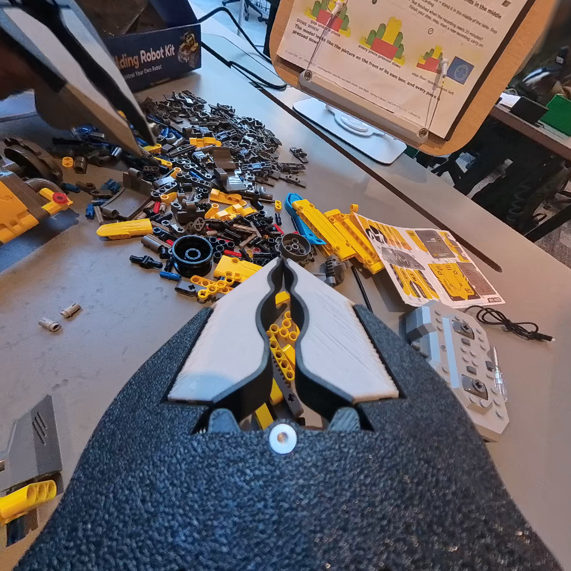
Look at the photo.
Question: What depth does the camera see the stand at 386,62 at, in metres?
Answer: 0.346 metres

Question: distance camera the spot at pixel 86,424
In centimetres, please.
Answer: 13.0 centimetres

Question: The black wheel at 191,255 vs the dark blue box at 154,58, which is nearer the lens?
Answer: the black wheel

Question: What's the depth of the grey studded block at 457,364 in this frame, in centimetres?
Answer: 17.8 centimetres

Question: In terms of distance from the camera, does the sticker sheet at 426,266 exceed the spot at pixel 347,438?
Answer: yes

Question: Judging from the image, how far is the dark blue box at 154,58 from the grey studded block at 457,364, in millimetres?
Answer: 514 millimetres

